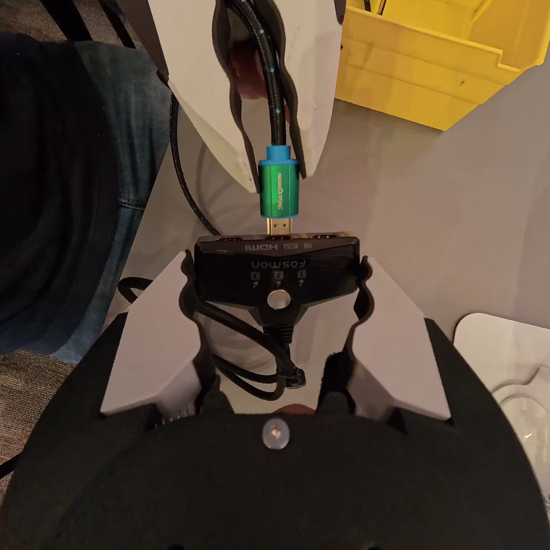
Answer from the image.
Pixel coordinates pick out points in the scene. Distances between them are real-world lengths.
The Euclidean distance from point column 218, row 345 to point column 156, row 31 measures 26 centimetres.
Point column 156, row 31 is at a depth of 9 centimetres.
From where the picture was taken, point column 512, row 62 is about 23 centimetres away.
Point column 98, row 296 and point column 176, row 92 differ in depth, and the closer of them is point column 176, row 92.
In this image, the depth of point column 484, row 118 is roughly 31 centimetres.
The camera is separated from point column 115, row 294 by 27 centimetres.
